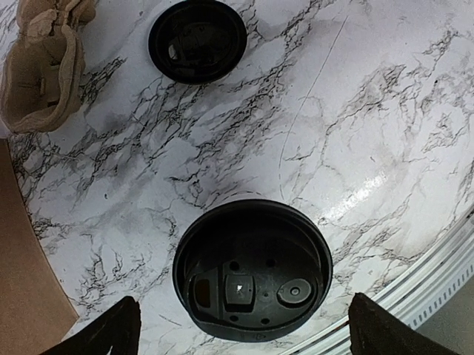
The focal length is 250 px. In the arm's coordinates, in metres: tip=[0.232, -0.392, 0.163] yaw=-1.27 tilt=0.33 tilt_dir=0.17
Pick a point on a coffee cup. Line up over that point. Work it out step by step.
Coffee cup: pixel (251, 271)
Where the gripper would land: (242, 286)
Error right in the image ≈ 0.004 m
Error up in the image ≈ 0.008 m
Image right, in the arm's axes = (cos(yaw), sin(yaw)) = (cos(-1.27), sin(-1.27)) = (0.296, -0.955)
Image up, in the arm's axes = (-sin(yaw), cos(yaw)) = (0.955, 0.296)
Move = error right · image right + error up · image up = 0.004 · (0.296, -0.955) + 0.008 · (0.955, 0.296) = (0.009, -0.001) m
New position = tip + move = (0.232, -0.392) + (0.009, -0.001) = (0.241, -0.393) m
Distance to move = √(0.009² + (-0.001)²) = 0.009 m
Already lined up (within 0.02 m)? 0.009 < 0.02, so yes
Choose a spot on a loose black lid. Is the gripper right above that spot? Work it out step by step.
Loose black lid: pixel (197, 40)
Where the gripper would land: (242, 286)
Error right in the image ≈ -0.036 m
Error up in the image ≈ 0.178 m
Image right, in the arm's axes = (cos(yaw), sin(yaw)) = (cos(-1.27), sin(-1.27)) = (0.296, -0.955)
Image up, in the arm's axes = (-sin(yaw), cos(yaw)) = (0.955, 0.296)
Move = error right · image right + error up · image up = -0.036 · (0.296, -0.955) + 0.178 · (0.955, 0.296) = (0.159, 0.087) m
New position = tip + move = (0.232, -0.392) + (0.159, 0.087) = (0.391, -0.305) m
Distance to move = √(0.159² + 0.087²) = 0.181 m
Lined up (within 0.02 m)? 0.181 ≥ 0.02, so no
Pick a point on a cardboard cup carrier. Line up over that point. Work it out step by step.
Cardboard cup carrier: pixel (44, 66)
Where the gripper would land: (242, 286)
Error right in the image ≈ -0.215 m
Error up in the image ≈ 0.175 m
Image right, in the arm's axes = (cos(yaw), sin(yaw)) = (cos(-1.27), sin(-1.27)) = (0.296, -0.955)
Image up, in the arm's axes = (-sin(yaw), cos(yaw)) = (0.955, 0.296)
Move = error right · image right + error up · image up = -0.215 · (0.296, -0.955) + 0.175 · (0.955, 0.296) = (0.103, 0.257) m
New position = tip + move = (0.232, -0.392) + (0.103, 0.257) = (0.335, -0.135) m
Distance to move = √(0.103² + 0.257²) = 0.277 m
Already lined up (within 0.02 m)? 0.277 ≥ 0.02, so no
